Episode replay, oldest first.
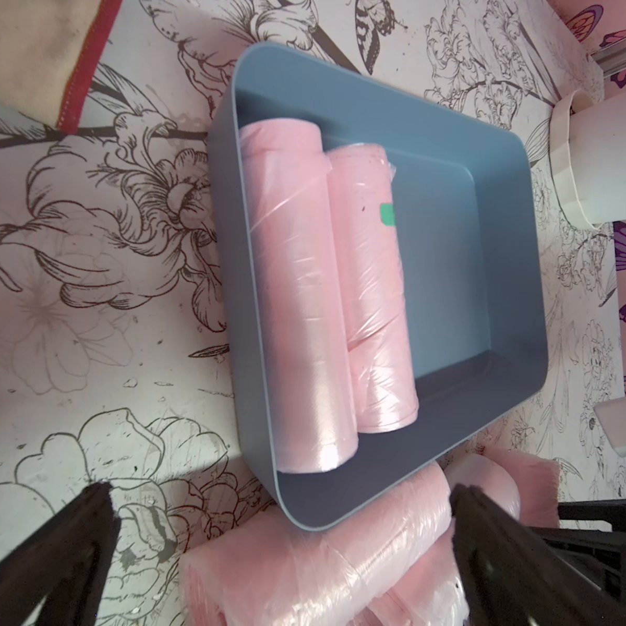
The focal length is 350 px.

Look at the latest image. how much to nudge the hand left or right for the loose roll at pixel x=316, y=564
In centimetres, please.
right 1.2 cm
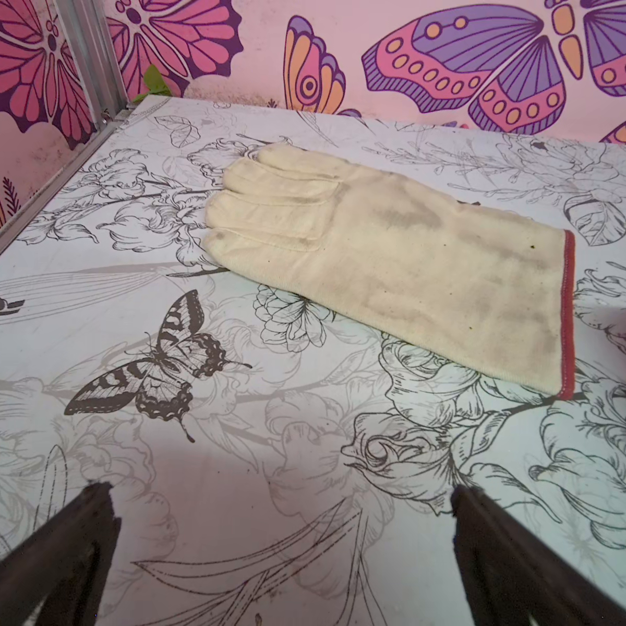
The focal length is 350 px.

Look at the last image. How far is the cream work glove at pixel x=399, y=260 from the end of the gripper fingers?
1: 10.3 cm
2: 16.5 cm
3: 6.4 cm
2
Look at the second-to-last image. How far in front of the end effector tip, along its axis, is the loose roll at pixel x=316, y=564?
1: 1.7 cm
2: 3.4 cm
1
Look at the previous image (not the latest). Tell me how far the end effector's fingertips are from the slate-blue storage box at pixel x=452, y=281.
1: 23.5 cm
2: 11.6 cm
1
